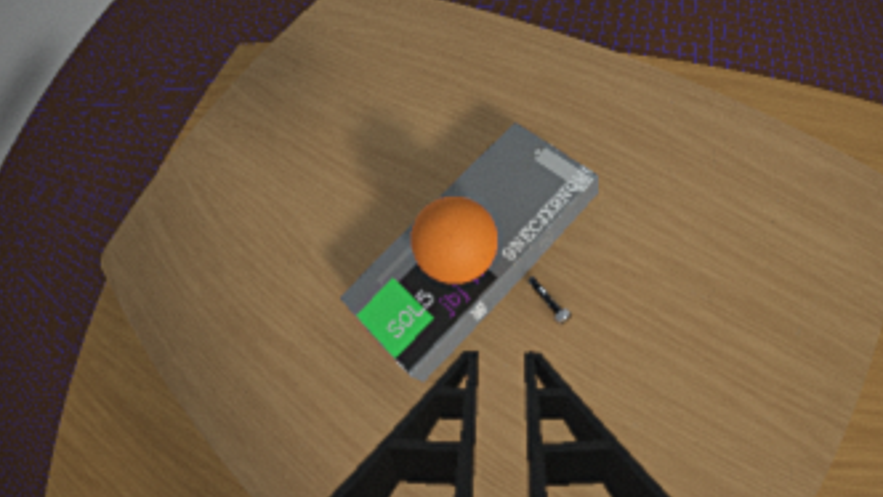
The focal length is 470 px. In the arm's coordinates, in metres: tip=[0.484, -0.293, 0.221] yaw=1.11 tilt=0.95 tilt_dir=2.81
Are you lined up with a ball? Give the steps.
Ball: pixel (453, 240)
Where the gripper would land, going straight down: (545, 400)
Gap right in the image ≈ -0.034 m
Gap up in the image ≈ 0.064 m
Image right, in the arm's axes = (cos(yaw), sin(yaw)) = (cos(1.11), sin(1.11)) = (0.445, 0.896)
Image up, in the arm's axes = (-sin(yaw), cos(yaw)) = (-0.896, 0.445)
Move = gap right × image right + gap up × image up = -0.034 × (0.445, 0.896) + 0.064 × (-0.896, 0.445) = (-0.072, -0.002) m
Goal = tip + move = (0.484, -0.293) + (-0.072, -0.002) = (0.412, -0.295) m
Distance to move = √((-0.072)² + (-0.002)²) = 0.072 m
Lined up (within 0.02 m)? 0.072 ≥ 0.02, so no
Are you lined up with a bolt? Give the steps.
Bolt: pixel (551, 304)
Where the gripper would land, going straight down: (545, 400)
Gap right in the image ≈ 0.004 m
Gap up in the image ≈ 0.050 m
Image right, in the arm's axes = (cos(yaw), sin(yaw)) = (cos(1.11), sin(1.11)) = (0.445, 0.896)
Image up, in the arm's axes = (-sin(yaw), cos(yaw)) = (-0.896, 0.445)
Move = gap right × image right + gap up × image up = 0.004 × (0.445, 0.896) + 0.050 × (-0.896, 0.445) = (-0.043, 0.026) m
Goal = tip + move = (0.484, -0.293) + (-0.043, 0.026) = (0.441, -0.267) m
Distance to move = √((-0.043)² + 0.026²) = 0.050 m
Lined up (within 0.02 m)? 0.050 ≥ 0.02, so no
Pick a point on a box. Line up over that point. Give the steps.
Box: pixel (527, 229)
Where the gripper would land, going straight down: (545, 400)
Gap right in the image ≈ -0.005 m
Gap up in the image ≈ 0.087 m
Image right, in the arm's axes = (cos(yaw), sin(yaw)) = (cos(1.11), sin(1.11)) = (0.445, 0.896)
Image up, in the arm's axes = (-sin(yaw), cos(yaw)) = (-0.896, 0.445)
Move = gap right × image right + gap up × image up = -0.005 × (0.445, 0.896) + 0.087 × (-0.896, 0.445) = (-0.080, 0.034) m
Goal = tip + move = (0.484, -0.293) + (-0.080, 0.034) = (0.404, -0.259) m
Distance to move = √((-0.080)² + 0.034²) = 0.087 m
Lined up before the move (within 0.02 m)? 0.087 ≥ 0.02, so no
